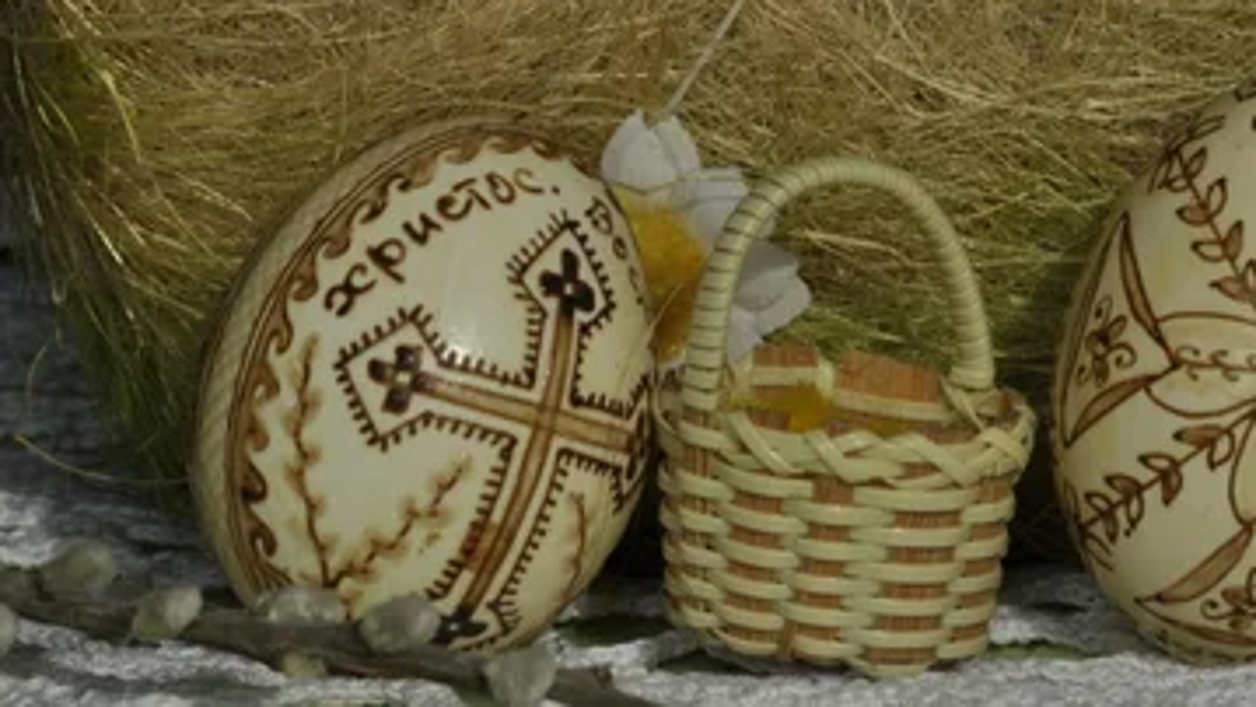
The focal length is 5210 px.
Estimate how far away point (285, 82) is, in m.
0.580
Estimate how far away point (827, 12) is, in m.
0.577
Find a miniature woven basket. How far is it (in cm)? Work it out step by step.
Position in the image: (844, 481)
Endpoints: (827, 159), (848, 666)
Apparent size = √((848 - 827)² + (666 - 159)²) = 507 px
Actual size ≈ 5.3 cm
Depth = focal length × actual size / apparent size = 5210 × 5.3 / 507 = 54.5 cm
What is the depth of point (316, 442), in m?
0.536
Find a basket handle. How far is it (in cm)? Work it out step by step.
Position in the image: (767, 215)
Endpoints: (694, 299), (967, 253)
Apparent size = √((967 - 694)² + (299 - 253)²) = 277 px
Actual size ≈ 2.9 cm
Depth = focal length × actual size / apparent size = 5210 × 2.9 / 277 = 54.5 cm
